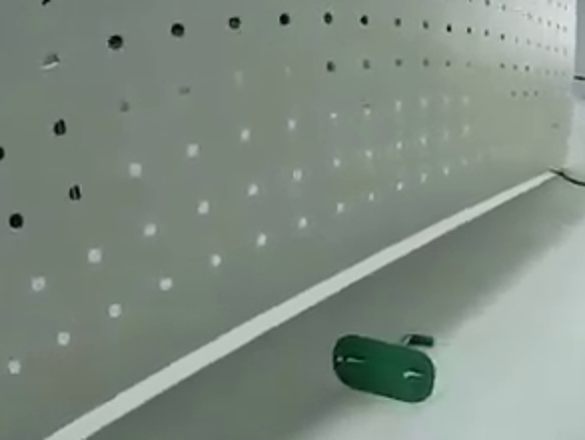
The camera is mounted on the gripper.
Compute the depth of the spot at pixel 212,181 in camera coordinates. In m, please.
About 0.184 meters.

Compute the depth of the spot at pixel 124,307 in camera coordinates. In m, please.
About 0.170 meters.

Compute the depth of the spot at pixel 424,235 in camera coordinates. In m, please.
About 0.301 meters.

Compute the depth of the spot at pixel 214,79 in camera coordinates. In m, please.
About 0.172 meters.

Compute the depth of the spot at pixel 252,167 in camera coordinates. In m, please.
About 0.195 meters.

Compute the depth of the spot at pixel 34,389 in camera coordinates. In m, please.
About 0.147 meters.

